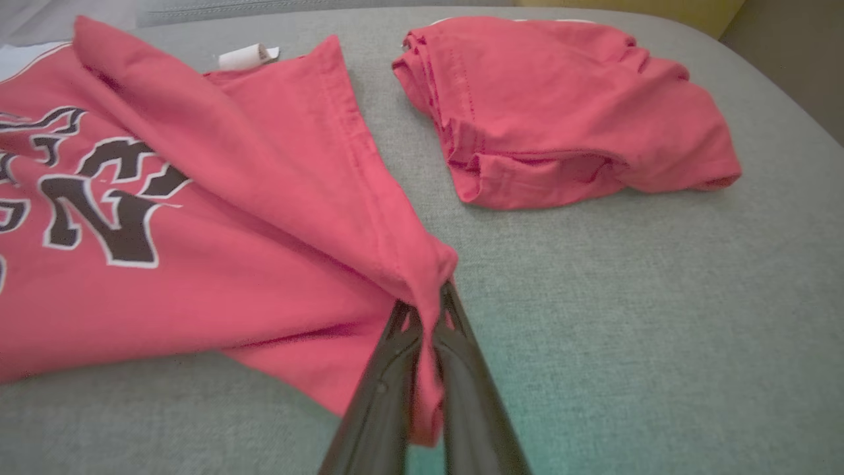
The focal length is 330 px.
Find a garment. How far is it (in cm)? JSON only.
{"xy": [572, 117], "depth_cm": 15.9}
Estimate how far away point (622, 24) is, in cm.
32.5
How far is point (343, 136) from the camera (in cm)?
16.8
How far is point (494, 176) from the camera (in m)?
0.155
